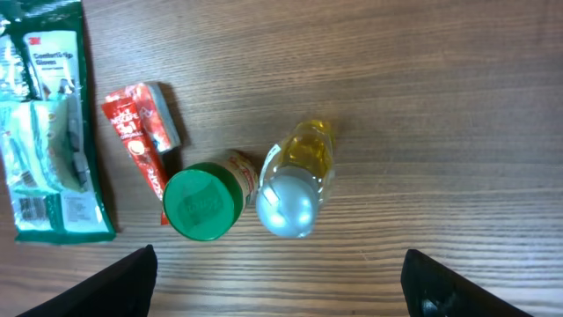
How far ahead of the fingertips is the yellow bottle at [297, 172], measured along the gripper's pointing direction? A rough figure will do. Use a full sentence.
Along where the gripper points, the separation between its tips and the yellow bottle at [297, 172] is 0.06 m.

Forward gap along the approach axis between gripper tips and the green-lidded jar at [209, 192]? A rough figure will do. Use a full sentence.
The along-axis distance from the fingertips to the green-lidded jar at [209, 192] works out to 0.13 m.

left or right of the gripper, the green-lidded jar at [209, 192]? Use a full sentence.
In this image, the green-lidded jar at [209, 192] sits on the gripper's left.

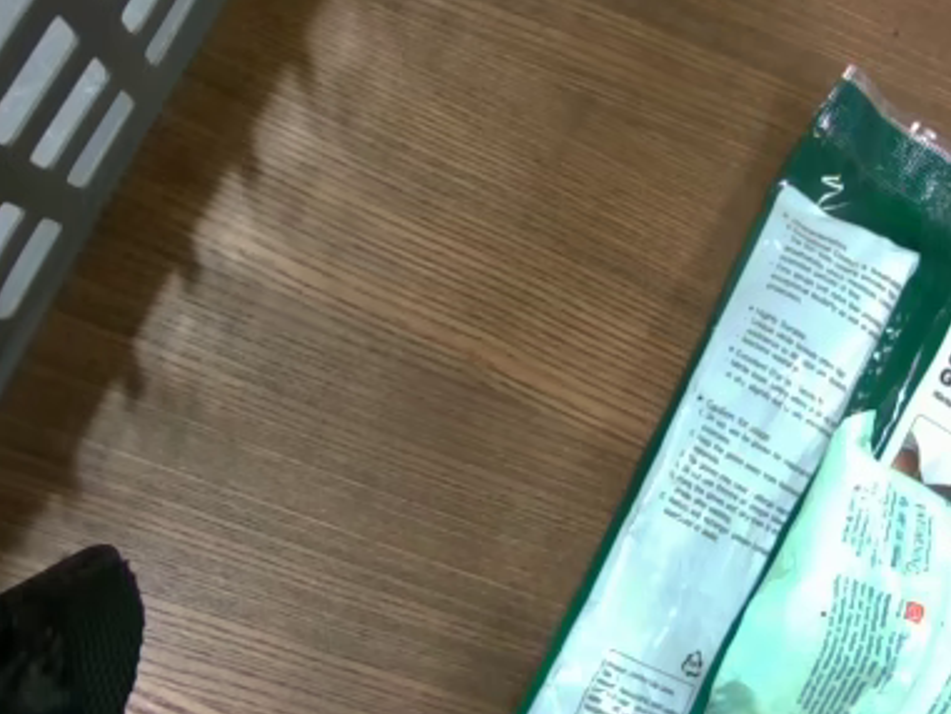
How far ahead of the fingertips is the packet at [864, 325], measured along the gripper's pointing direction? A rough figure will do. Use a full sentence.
Along where the gripper points, the separation between its tips and the packet at [864, 325] is 0.16 m.

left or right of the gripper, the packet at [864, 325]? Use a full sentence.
In this image, the packet at [864, 325] sits on the gripper's right.

